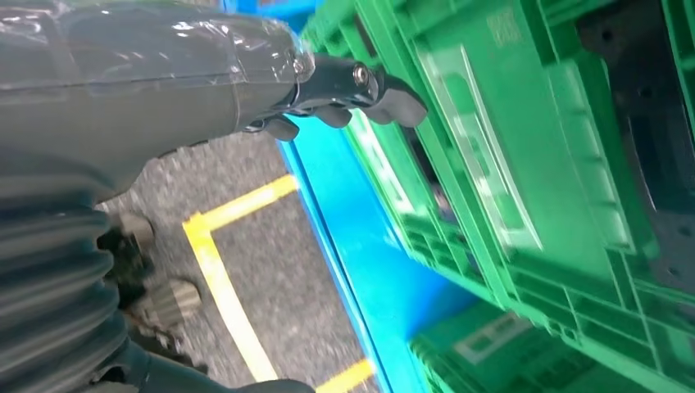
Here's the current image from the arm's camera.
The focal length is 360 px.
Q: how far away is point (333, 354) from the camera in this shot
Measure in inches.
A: 30.5
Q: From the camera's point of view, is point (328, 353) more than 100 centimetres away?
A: No.
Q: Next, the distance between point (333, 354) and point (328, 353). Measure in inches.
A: 0.6
